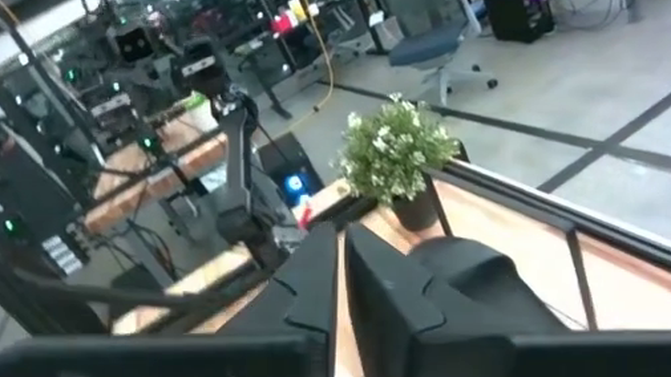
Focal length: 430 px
[request] What's the straight distance from the spot at pixel (562, 51) over to the spot at pixel (625, 23)?
1: 1.4 ft 2: 0.9 ft
[reply] 1: 1.4 ft
[request] From where this photo was taken, how far away is the spot at pixel (137, 246)?
1: 5.7 ft 2: 3.6 ft
[reply] 1: 5.7 ft
[request] What's the depth of the spot at pixel (517, 141) in this frame?
1: 7.9 ft 2: 11.6 ft 3: 5.3 ft
[reply] 1: 7.9 ft
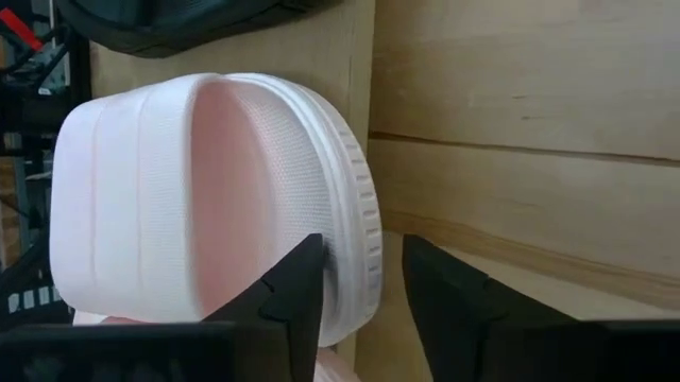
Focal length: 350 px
[request] What's the straight distance from the spot at pixel (676, 192) over to the spot at pixel (277, 260)?
1: 0.4 ft 2: 1.5 ft 3: 0.8 ft 4: 0.2 ft
[reply] 1: 0.4 ft
[request] From where this photo was taken, how far away is the spot at pixel (277, 260)?
1: 0.2 ft 2: 0.4 ft
[reply] 2: 0.4 ft
[request] What's the depth of the spot at pixel (219, 248) in this frame?
1: 0.2 ft 2: 0.4 ft
[reply] 2: 0.4 ft
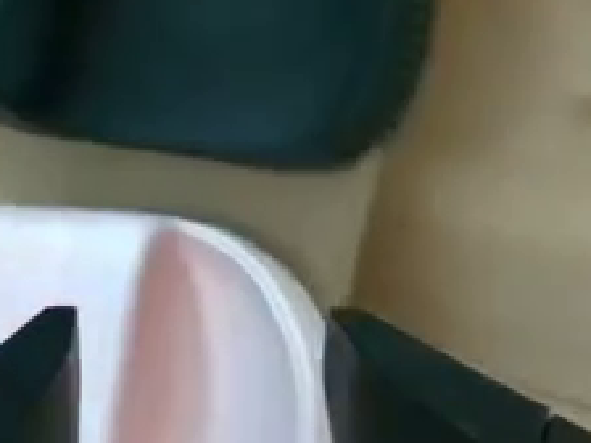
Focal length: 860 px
[request] What's the straight distance from the spot at pixel (375, 341) over to the spot at pixel (141, 27)?
1: 1.3 ft 2: 2.8 ft 3: 0.7 ft 4: 0.3 ft
[reply] 3: 0.7 ft
[request] From where this photo was taken, how far away is the spot at pixel (193, 67)?
1: 0.8 ft 2: 0.5 ft
[reply] 1: 0.8 ft
[request] What's the depth of the spot at pixel (156, 114) in this frame?
1: 0.9 ft 2: 1.8 ft
[reply] 1: 0.9 ft
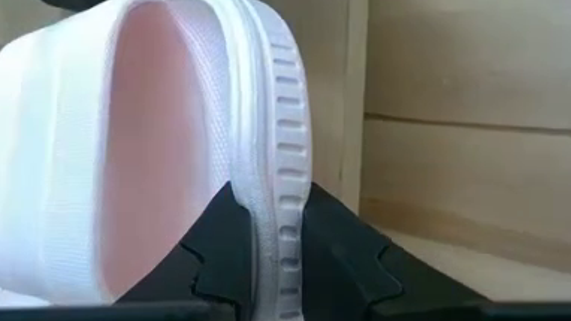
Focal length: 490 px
[request] What's the straight distance from the spot at pixel (419, 112) over to the spot at pixel (245, 117)?
1: 0.2 ft 2: 0.4 ft 3: 0.7 ft 4: 1.2 ft
[reply] 2: 0.4 ft
[request] From where this photo was taken, how far away is the spot at pixel (360, 205)?
1: 0.5 ft 2: 0.7 ft
[reply] 2: 0.7 ft
[request] What's the depth of the spot at pixel (491, 208) in this frame?
1: 1.3 ft 2: 0.6 ft
[reply] 2: 0.6 ft
